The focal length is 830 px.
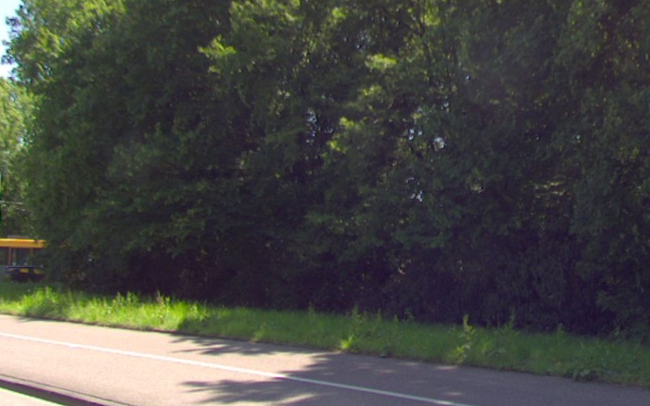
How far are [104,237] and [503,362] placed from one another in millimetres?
18382

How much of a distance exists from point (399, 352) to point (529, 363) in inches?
79.8

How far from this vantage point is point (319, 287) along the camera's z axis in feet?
88.0

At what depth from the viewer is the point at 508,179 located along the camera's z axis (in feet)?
59.8

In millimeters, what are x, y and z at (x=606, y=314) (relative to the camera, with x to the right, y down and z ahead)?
(6062, 2339, 17243)

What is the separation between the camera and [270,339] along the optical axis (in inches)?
569

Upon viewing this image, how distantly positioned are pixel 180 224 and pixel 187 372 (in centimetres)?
1555

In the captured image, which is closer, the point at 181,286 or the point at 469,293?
the point at 469,293

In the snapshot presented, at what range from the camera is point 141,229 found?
27088 mm

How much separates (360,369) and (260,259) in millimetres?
17976

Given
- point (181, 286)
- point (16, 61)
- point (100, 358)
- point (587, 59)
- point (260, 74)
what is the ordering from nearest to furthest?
point (100, 358) < point (587, 59) < point (260, 74) < point (181, 286) < point (16, 61)

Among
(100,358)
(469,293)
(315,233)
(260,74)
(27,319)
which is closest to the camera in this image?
(100,358)

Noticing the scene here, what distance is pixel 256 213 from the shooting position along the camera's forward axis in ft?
86.0

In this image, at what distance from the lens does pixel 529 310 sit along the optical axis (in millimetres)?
18043

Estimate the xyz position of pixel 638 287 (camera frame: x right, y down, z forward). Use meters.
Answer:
(6.91, 1.80, 17.54)

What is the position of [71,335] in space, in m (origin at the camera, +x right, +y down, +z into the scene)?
(-5.22, 2.72, 18.14)

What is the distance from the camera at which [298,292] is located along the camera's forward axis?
2679 centimetres

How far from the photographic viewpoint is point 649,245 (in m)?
15.1

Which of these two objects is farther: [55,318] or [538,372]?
[55,318]

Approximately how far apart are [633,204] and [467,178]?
4997 mm

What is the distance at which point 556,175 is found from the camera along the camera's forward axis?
67.1 feet

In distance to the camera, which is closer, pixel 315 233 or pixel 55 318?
pixel 55 318

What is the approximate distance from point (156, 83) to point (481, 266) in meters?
15.1
